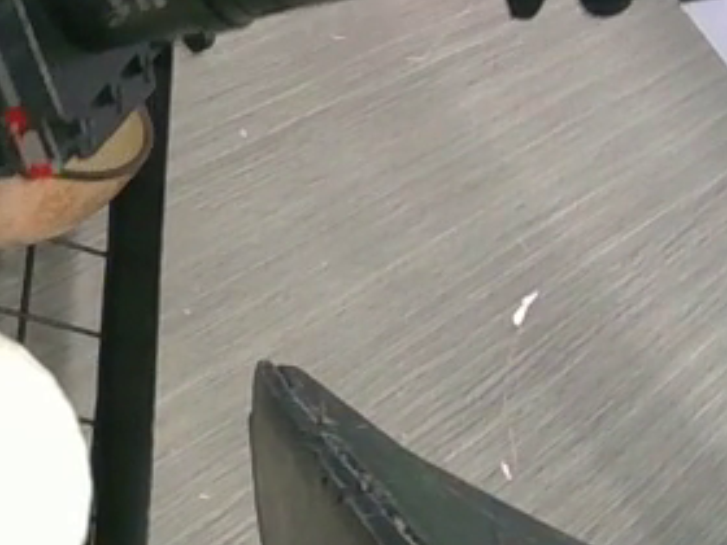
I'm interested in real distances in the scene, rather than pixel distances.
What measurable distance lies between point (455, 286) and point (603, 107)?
0.19m

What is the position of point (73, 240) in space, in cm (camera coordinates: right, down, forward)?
(-12.0, -1.3, 45.6)

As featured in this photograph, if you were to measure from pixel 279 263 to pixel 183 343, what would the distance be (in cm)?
6.9

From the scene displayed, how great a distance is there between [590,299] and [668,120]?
0.16 metres

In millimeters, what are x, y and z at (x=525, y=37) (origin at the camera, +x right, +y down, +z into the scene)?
(89, -136, 686)

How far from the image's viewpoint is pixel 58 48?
0.857ft

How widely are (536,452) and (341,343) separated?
0.351 ft

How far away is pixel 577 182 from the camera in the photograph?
0.65m

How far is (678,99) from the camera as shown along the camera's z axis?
2.424 ft

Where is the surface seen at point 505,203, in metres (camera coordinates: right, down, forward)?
(0.068, -0.036, 0.613)

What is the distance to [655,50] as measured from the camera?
749 mm

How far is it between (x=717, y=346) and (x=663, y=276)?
0.04 metres

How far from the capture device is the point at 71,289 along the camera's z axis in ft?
1.46

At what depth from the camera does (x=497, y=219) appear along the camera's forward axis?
605 millimetres

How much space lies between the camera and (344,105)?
58.0 cm

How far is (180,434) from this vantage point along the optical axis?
447 mm

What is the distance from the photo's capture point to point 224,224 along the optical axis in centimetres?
50.5
